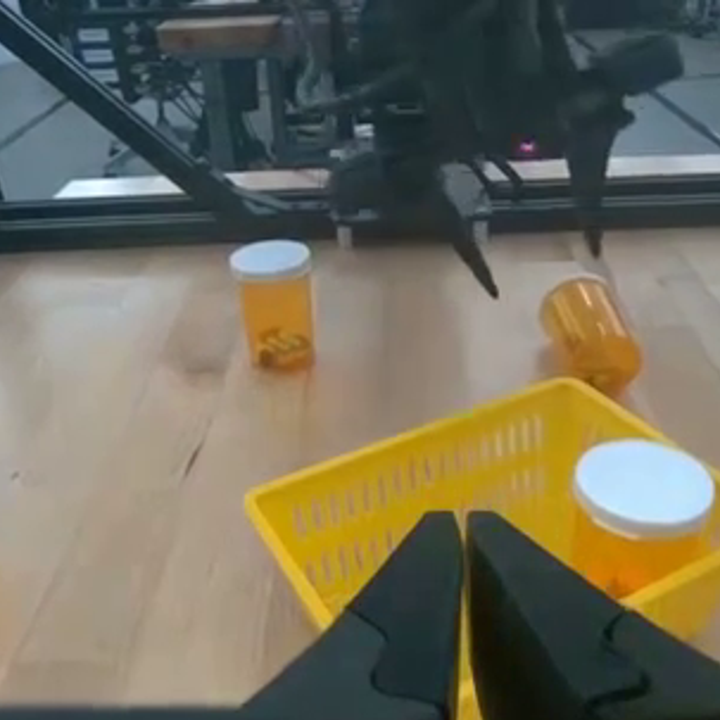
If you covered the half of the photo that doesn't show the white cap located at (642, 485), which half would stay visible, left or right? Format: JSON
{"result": "right"}
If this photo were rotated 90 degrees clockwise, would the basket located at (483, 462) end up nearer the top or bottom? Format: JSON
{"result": "bottom"}
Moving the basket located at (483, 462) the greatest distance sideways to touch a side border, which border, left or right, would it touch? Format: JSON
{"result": "left"}
